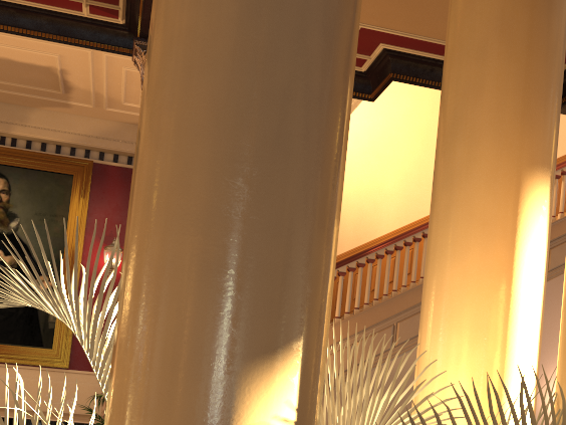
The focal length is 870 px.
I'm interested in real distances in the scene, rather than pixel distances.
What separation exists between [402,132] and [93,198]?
573 centimetres

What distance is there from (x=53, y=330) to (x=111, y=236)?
5.90 ft

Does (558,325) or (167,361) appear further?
(558,325)

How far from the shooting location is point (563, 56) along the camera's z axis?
2529 millimetres

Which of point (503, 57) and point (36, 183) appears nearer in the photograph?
point (503, 57)

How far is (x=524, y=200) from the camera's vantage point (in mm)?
2356

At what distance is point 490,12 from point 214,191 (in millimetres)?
1416

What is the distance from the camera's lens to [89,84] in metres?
13.4

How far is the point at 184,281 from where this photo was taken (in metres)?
1.33

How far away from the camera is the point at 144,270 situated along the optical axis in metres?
1.37

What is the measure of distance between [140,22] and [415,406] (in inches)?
351

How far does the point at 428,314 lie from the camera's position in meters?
2.40

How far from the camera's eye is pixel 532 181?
2376 mm

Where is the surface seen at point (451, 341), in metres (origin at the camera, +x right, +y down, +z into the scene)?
(0.46, 0.34, 2.30)

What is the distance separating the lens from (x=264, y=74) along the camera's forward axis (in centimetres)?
139

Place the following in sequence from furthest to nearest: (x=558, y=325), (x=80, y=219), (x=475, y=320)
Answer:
(x=558, y=325)
(x=80, y=219)
(x=475, y=320)

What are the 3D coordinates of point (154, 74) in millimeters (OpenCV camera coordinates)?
(-205, -213, 1475)

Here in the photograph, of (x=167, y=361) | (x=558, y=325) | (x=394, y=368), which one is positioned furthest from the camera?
(x=558, y=325)

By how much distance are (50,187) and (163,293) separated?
14085 millimetres

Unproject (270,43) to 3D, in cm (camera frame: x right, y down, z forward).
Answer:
(-2, -25, 140)

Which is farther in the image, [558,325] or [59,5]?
[558,325]

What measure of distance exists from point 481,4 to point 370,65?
8.75m

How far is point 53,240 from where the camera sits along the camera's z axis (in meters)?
14.8
